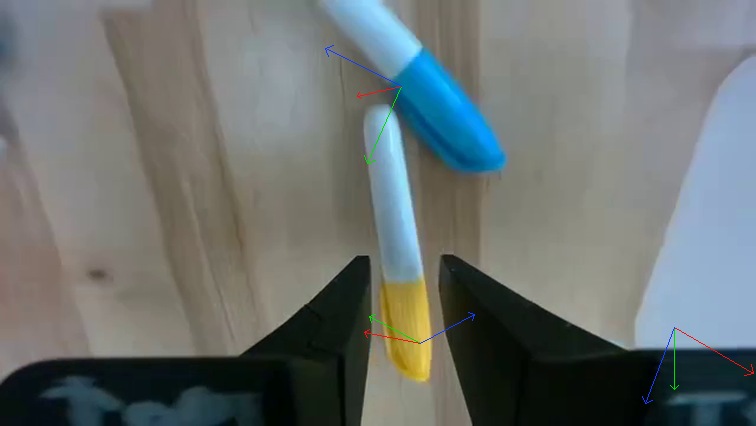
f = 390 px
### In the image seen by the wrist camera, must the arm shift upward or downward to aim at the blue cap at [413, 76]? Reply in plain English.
Up from the camera's view.

